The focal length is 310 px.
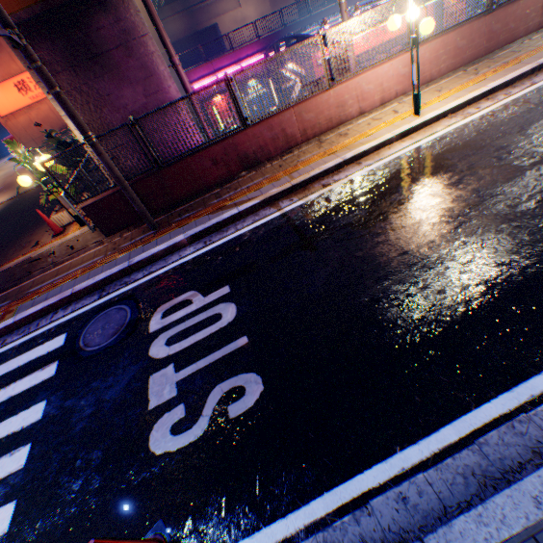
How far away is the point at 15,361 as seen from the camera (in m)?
6.23

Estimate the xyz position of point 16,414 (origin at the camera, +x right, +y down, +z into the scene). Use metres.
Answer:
(-4.09, 2.30, 5.12)

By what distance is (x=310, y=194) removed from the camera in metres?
7.00

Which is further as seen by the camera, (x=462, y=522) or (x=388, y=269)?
(x=388, y=269)

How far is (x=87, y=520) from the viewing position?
11.5ft

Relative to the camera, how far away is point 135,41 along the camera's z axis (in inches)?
305

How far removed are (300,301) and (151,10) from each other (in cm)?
844

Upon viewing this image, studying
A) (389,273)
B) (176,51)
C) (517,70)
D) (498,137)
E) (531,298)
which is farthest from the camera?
(176,51)

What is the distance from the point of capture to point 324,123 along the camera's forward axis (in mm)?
8585

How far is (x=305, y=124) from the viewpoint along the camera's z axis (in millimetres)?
8441

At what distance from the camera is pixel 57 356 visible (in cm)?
588

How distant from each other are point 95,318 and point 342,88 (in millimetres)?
8218

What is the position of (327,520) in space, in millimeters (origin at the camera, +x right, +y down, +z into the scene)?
(505, 2210, 2727)

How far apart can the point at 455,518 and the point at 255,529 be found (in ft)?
5.67

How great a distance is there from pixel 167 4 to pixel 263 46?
2310 centimetres

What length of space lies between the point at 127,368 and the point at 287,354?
2690mm

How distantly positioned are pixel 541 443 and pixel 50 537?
5.05 metres

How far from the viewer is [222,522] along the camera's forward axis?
3.01 m

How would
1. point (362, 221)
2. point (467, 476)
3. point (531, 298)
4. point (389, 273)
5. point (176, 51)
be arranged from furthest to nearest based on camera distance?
point (176, 51), point (362, 221), point (389, 273), point (531, 298), point (467, 476)

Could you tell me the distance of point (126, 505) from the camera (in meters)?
3.45

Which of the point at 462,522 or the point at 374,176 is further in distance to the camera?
the point at 374,176

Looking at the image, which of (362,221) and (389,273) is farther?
(362,221)

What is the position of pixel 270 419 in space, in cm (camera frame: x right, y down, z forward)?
(-1, 171, 358)
